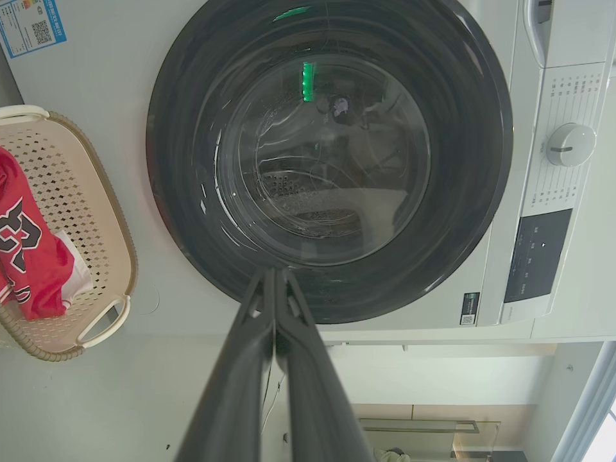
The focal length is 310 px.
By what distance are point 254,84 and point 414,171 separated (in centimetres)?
24.5

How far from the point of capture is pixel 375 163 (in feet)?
1.513

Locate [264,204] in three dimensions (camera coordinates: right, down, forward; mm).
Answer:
(-69, -42, 504)

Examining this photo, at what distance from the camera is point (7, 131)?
330 mm

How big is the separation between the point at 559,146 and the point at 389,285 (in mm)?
273

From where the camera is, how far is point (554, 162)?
422 mm

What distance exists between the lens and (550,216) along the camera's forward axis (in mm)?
449

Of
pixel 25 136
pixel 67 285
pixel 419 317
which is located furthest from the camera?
pixel 419 317

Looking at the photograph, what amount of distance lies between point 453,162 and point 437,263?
13.7 cm

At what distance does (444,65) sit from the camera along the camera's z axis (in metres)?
0.377

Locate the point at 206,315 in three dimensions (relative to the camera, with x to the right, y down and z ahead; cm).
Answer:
(-18.1, 15.2, 54.4)

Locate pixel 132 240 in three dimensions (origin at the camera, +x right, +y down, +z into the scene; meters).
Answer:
(-0.285, 0.015, 0.487)

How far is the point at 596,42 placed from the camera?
1.225ft

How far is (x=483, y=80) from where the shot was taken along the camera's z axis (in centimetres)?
36.9

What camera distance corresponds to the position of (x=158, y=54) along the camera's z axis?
403 millimetres

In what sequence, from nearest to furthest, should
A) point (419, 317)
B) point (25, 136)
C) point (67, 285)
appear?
point (25, 136) → point (67, 285) → point (419, 317)

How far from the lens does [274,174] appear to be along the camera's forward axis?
49.1 centimetres

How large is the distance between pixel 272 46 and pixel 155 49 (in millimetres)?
156

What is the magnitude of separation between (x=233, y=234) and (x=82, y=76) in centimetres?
30.5

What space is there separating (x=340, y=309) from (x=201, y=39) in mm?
413

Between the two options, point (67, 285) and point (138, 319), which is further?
point (138, 319)
